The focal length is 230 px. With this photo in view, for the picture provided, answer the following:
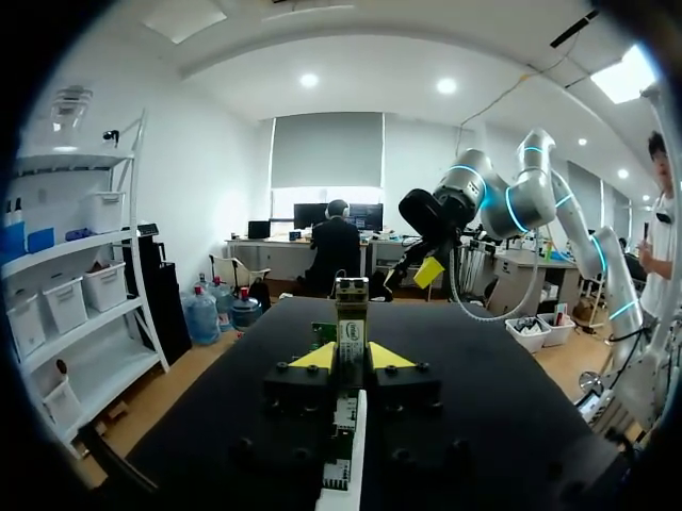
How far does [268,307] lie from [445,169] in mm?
2834

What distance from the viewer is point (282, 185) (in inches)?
119.47

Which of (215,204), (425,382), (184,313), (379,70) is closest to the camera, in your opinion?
(425,382)

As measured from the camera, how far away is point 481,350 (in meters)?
0.421

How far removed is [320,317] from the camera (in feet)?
1.972

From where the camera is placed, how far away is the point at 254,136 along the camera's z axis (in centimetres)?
284.6

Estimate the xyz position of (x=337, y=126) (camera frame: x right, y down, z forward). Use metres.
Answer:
(-0.200, -1.902, 2.769)

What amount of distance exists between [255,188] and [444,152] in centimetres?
284.3

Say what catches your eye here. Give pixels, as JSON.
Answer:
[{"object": "optical module", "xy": [351, 320]}]

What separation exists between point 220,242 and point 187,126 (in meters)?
1.460

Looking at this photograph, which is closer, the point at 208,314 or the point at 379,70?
the point at 208,314

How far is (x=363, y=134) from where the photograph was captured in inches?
108.75

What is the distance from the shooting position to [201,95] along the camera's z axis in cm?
155.9

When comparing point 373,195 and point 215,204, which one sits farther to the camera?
point 373,195

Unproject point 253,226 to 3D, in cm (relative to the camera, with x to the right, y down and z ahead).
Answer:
(-124.9, -43.2, 263.7)

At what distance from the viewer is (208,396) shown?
264mm

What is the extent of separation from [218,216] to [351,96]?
86.78 inches

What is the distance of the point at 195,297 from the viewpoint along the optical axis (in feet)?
4.869
